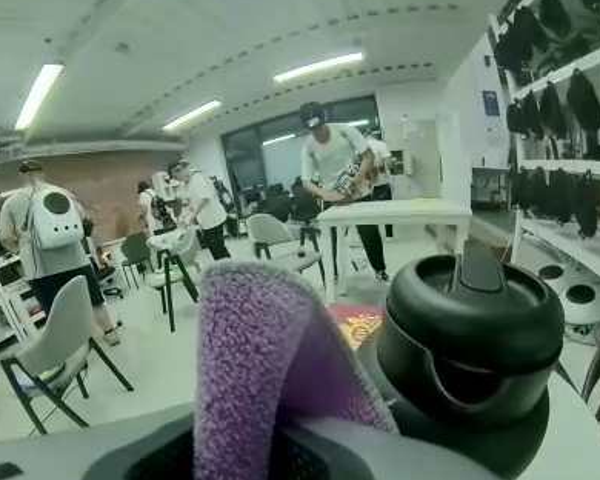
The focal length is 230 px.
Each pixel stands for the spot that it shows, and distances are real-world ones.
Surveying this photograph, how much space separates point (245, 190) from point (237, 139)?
123.0 centimetres

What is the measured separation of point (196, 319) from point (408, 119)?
4.423m

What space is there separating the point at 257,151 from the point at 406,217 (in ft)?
15.677

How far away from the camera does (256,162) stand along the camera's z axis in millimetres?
5436

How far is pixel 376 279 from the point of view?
89.27 inches

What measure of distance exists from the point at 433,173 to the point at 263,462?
4.702 m

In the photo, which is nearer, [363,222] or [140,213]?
[363,222]

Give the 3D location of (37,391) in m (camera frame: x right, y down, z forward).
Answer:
(-1.002, 0.556, 0.401)

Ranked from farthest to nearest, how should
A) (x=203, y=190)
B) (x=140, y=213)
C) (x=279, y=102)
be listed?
(x=279, y=102) → (x=140, y=213) → (x=203, y=190)

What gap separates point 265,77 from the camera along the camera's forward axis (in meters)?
3.768

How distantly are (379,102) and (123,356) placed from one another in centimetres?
544.1

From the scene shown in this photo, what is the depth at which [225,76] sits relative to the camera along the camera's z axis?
9.999ft

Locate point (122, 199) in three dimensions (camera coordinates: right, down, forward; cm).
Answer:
(-343.3, -98.3, 380.2)

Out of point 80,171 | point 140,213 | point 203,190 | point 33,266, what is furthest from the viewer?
point 140,213

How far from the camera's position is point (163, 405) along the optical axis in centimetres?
88.5

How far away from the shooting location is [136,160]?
163.15 inches

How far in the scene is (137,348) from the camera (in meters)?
1.388

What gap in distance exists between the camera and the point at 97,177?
10.910ft

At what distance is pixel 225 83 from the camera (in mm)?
3570

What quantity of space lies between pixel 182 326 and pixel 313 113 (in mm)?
1959

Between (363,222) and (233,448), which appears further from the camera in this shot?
(363,222)

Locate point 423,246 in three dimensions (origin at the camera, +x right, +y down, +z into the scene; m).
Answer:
(1.707, 0.048, 3.203)

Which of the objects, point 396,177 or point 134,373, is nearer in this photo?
point 134,373
